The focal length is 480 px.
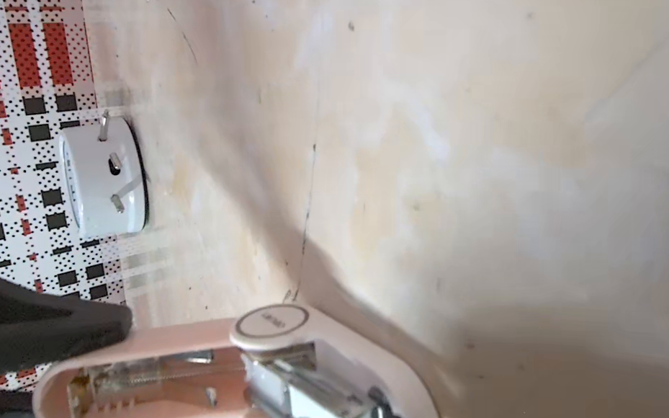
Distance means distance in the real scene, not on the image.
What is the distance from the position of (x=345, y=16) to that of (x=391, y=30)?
0.65 inches

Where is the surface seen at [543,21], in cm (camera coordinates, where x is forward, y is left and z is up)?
(6.4, -2.8, 2.4)

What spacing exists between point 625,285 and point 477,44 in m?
0.038

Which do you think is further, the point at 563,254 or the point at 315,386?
the point at 315,386

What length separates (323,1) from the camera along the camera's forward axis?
0.360ft

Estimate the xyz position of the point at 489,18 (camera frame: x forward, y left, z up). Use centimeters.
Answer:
(7.1, -2.3, 2.7)

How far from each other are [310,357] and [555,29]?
92 mm

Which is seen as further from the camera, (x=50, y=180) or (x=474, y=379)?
(x=50, y=180)

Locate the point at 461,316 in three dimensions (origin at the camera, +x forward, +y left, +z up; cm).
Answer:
(9.3, -2.4, -1.9)

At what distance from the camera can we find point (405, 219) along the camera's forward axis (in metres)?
0.101

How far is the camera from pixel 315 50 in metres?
0.117

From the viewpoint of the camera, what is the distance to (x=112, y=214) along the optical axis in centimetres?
36.6

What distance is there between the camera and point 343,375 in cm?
11.8

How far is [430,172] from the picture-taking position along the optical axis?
0.091 m

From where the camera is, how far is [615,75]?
5.8cm

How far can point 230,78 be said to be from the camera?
6.77 inches

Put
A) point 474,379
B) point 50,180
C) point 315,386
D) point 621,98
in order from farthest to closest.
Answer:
point 50,180 > point 315,386 > point 474,379 > point 621,98

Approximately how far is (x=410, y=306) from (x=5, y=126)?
63.2 centimetres

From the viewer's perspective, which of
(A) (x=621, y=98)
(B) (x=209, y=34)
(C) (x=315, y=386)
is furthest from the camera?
(B) (x=209, y=34)

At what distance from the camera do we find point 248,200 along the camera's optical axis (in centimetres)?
18.0

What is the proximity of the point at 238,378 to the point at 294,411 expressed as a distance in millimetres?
30

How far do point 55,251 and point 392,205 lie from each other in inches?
26.47

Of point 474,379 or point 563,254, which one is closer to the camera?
point 563,254
